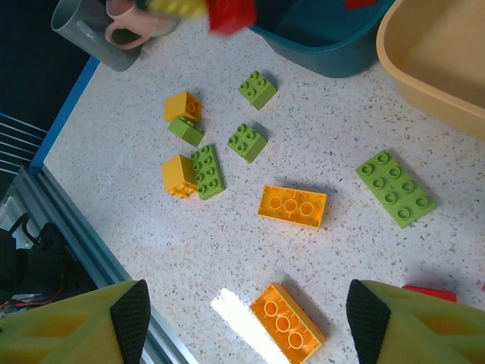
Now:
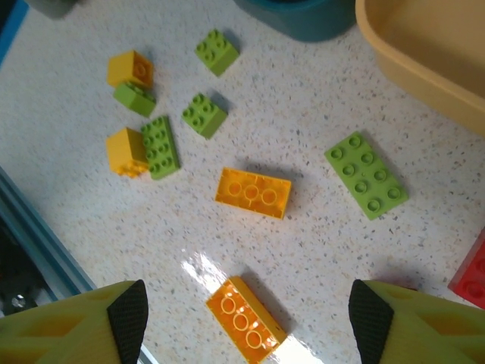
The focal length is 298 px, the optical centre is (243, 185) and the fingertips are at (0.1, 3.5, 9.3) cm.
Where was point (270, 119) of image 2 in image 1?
[305, 143]
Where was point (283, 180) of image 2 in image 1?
[319, 193]
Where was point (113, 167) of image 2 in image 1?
[166, 189]
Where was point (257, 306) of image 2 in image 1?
[298, 310]
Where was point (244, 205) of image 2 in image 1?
[284, 217]
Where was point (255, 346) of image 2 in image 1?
[296, 347]
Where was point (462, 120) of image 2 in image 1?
[480, 134]
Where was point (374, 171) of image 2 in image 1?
[402, 182]
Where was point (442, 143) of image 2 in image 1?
[464, 157]
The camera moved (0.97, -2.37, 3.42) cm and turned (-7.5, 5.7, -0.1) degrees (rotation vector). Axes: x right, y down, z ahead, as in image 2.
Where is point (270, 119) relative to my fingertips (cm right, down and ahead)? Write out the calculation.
In image 1: (305, 143)
Lens distortion: small
Without the rotation = (305, 143) rotated by (7.5, -5.7, 0.1) degrees = (276, 103)
Disparity in y = 103 - 119 = -16 px
Pixels from centre = 103 - 185 = -82 px
Depth = (focal length × move down - pixels from centre × move ahead) / disparity = (298 × (-2.37) - (-82) × 3.42) / (-16) = (-706.26 - (-280.44)) / (-16) = -425.82 / (-16) = 26.6 cm
Right of the camera = (x - centre x) × depth / focal length = (270 - 243) × 26.6 / 298 = 2.4 cm
Down from the camera = (y - centre y) × depth / focal length = (119 - 185) × 26.6 / 298 = -5.9 cm
From the fingertips = (right, down, depth) - fingertips = (2.4, -5.9, 26.6) - (0.1, 3.5, 9.3) = (2.3, -9.4, 17.3) cm
Would the fingertips close on that exact spot? no
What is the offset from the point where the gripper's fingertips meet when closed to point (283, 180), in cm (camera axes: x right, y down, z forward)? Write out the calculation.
In image 1: (319, 193)
Lens distortion: small
Without the rotation = (319, 193) rotated by (7.5, -5.7, 0.1) degrees = (288, 154)
Disparity in y = 154 - 180 = -26 px
Pixels from centre = 154 - 185 = -31 px
Depth = (focal length × move down - pixels from centre × move ahead) / disparity = (298 × (-2.37) - (-31) × 3.42) / (-26) = (-706.26 - (-106.02)) / (-26) = -600.24 / (-26) = 23.1 cm
Right of the camera = (x - centre x) × depth / focal length = (283 - 243) × 23.1 / 298 = 3.1 cm
Down from the camera = (y - centre y) × depth / focal length = (180 - 185) × 23.1 / 298 = -0.4 cm
From the fingertips = (right, down, depth) - fingertips = (3.1, -0.4, 23.1) - (0.1, 3.5, 9.3) = (3.0, -3.9, 13.8) cm
Would the fingertips close on that exact spot? no
